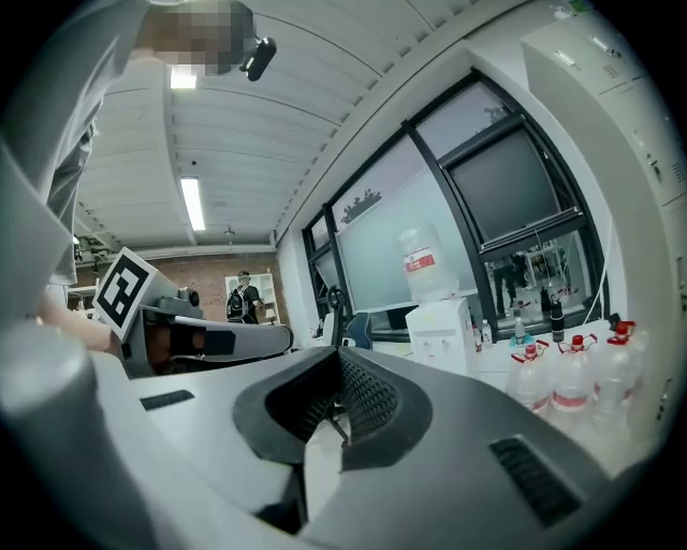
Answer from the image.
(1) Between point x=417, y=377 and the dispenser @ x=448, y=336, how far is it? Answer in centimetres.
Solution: approx. 86.3 centimetres
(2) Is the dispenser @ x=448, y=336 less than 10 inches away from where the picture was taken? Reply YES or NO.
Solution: NO
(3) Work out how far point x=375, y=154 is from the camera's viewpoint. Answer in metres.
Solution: approx. 1.728 metres
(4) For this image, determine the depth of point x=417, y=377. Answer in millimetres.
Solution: approx. 64 millimetres
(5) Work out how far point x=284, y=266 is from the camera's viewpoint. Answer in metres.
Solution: approx. 3.524 metres
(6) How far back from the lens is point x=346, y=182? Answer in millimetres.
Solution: approx. 2202 millimetres
